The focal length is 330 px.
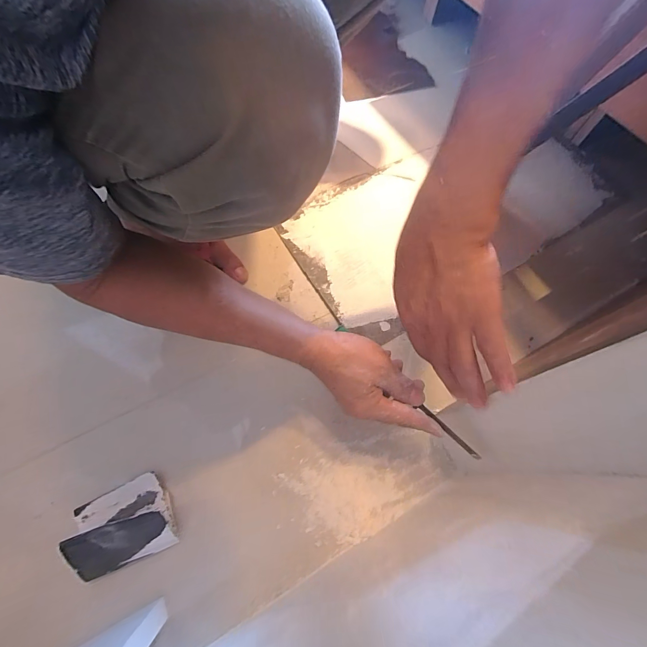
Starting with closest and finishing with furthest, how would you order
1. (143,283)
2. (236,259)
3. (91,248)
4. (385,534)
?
(91,248) → (143,283) → (385,534) → (236,259)

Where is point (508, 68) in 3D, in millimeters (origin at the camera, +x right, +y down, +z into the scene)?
(113, -156, 204)

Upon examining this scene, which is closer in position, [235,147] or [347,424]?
[235,147]

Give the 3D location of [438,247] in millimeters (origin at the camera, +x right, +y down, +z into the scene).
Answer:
(88, -58, 254)

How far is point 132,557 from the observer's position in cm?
34.1

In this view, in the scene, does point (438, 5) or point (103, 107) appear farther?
point (438, 5)

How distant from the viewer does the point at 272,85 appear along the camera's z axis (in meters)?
0.168

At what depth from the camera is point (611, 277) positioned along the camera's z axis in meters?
0.563

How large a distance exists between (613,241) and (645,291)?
99 millimetres

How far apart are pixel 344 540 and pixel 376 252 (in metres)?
0.402

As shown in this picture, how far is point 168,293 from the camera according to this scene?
11.95 inches

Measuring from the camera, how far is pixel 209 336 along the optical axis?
0.339 meters

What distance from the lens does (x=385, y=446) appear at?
1.372ft

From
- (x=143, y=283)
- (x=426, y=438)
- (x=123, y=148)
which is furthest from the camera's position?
(x=426, y=438)

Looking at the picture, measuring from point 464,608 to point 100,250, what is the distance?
1.125ft

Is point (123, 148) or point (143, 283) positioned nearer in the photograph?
point (123, 148)

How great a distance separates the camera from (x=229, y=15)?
0.498 feet

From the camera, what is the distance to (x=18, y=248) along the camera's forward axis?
22.1 centimetres

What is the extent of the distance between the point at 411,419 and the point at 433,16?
3.228 feet

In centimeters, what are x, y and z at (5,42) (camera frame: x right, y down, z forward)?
(-14.3, -12.6, 15.0)

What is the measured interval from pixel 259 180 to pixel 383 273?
0.359 meters

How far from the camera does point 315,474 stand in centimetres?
40.0

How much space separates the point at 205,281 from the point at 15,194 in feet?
0.524
